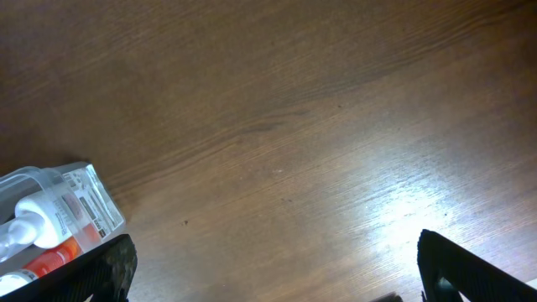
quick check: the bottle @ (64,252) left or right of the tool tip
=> Left
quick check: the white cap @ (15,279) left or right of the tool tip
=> Left
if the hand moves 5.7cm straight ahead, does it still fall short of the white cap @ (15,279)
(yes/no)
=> Yes
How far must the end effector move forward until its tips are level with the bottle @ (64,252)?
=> 15.8cm
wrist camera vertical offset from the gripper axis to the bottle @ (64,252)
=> Down 16.4cm
